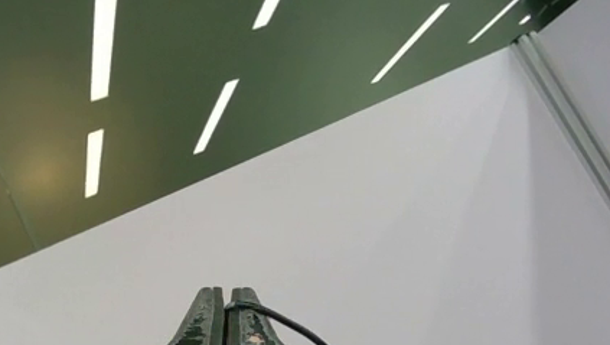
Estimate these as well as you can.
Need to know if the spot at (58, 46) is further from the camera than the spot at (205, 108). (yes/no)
no

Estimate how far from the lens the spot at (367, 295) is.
85.9 cm

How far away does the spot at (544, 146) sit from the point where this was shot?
104.0 cm

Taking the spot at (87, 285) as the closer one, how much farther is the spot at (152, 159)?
287.2 cm

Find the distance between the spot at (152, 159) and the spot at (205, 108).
46.5 cm

